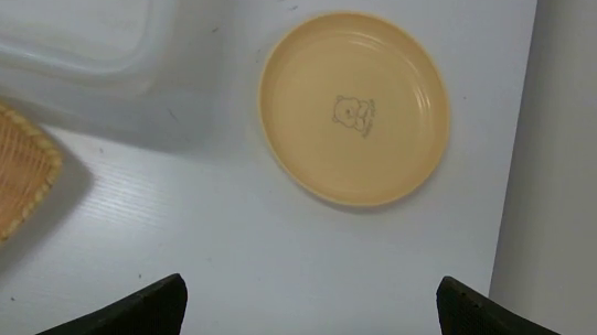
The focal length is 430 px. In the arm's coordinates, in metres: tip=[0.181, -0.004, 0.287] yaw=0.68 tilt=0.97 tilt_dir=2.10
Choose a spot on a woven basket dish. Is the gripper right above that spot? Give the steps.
Woven basket dish: pixel (12, 161)
Going straight down, the gripper lands at: (259, 268)
Error right in the image: about -0.207 m
Error up in the image: about 0.088 m
Image right, in the arm's axes = (cos(yaw), sin(yaw)) = (cos(0.68), sin(0.68)) = (0.778, 0.629)
Image up, in the arm's axes = (-sin(yaw), cos(yaw)) = (-0.629, 0.778)
Move = error right * image right + error up * image up = -0.207 * (0.778, 0.629) + 0.088 * (-0.629, 0.778) = (-0.216, -0.062) m
Target = tip + move = (0.181, -0.004) + (-0.216, -0.062) = (-0.035, -0.066) m
Distance to move = sqrt((-0.216)^2 + (-0.062)^2) = 0.225 m
Lined up (within 0.02 m)? 0.225 >= 0.02, so no
